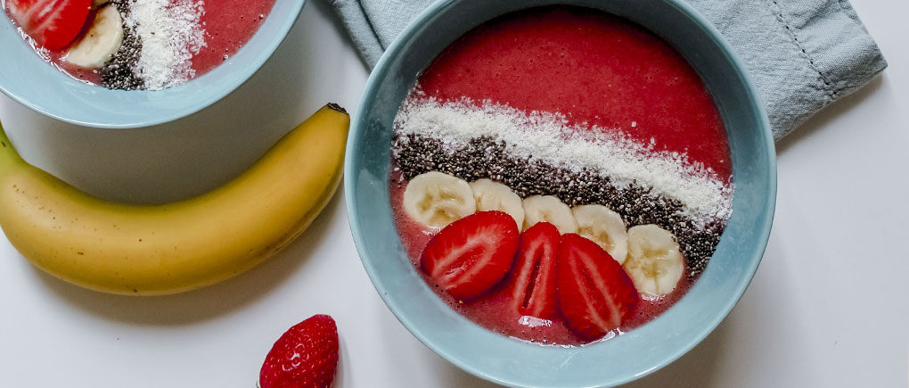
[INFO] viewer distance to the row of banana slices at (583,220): 18.0in.
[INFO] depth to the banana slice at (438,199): 18.2in.
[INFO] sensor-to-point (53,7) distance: 18.8in.
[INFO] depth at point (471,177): 18.1in.
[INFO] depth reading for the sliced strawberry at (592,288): 17.6in.
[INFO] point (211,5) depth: 18.9in.
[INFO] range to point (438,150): 18.1in.
